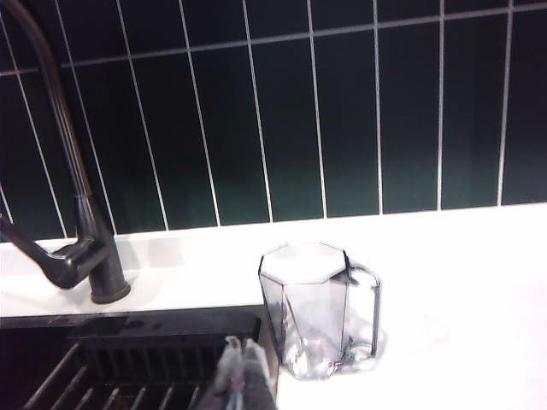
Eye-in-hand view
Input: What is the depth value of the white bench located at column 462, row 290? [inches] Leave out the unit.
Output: 17.6
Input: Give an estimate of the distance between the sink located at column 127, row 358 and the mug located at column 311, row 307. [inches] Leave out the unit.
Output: 9.7
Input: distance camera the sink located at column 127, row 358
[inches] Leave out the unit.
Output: 17.2
